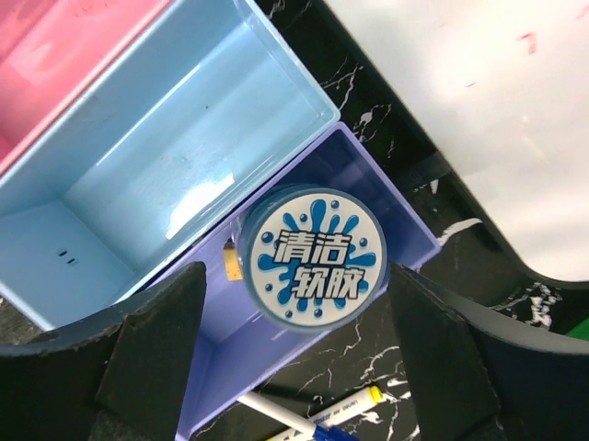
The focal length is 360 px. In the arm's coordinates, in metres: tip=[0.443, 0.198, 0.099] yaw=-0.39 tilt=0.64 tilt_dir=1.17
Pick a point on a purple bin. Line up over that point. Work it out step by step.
Purple bin: pixel (242, 348)
Spot straight below the gripper: (293, 266)
Offset right in the image ≈ -0.032 m
Offset up in the image ≈ -0.070 m
Image right, in the arm's axes = (cos(yaw), sin(yaw)) = (cos(-0.39), sin(-0.39)) = (0.925, -0.380)
Image up, in the arm's axes = (-sin(yaw), cos(yaw)) = (0.380, 0.925)
Move = offset right * image right + offset up * image up = -0.032 * (0.925, -0.380) + (-0.070) * (0.380, 0.925) = (-0.056, -0.053) m
Target = tip + move = (0.443, 0.198) + (-0.056, -0.053) = (0.387, 0.145) m
Length of the move = sqrt((-0.056)^2 + (-0.053)^2) = 0.077 m
Lined up before moving (within 0.02 m)? 0.077 >= 0.02, so no
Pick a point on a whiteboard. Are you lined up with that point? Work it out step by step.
Whiteboard: pixel (490, 73)
Spot straight below the gripper: (293, 266)
Offset right in the image ≈ 0.086 m
Offset up in the image ≈ 0.081 m
Image right, in the arm's axes = (cos(yaw), sin(yaw)) = (cos(-0.39), sin(-0.39)) = (0.925, -0.380)
Image up, in the arm's axes = (-sin(yaw), cos(yaw)) = (0.380, 0.925)
Move = offset right * image right + offset up * image up = 0.086 * (0.925, -0.380) + 0.081 * (0.380, 0.925) = (0.110, 0.042) m
Target = tip + move = (0.443, 0.198) + (0.110, 0.042) = (0.553, 0.240) m
Length of the move = sqrt(0.110^2 + 0.042^2) = 0.118 m
Lined up (within 0.02 m)? 0.118 >= 0.02, so no
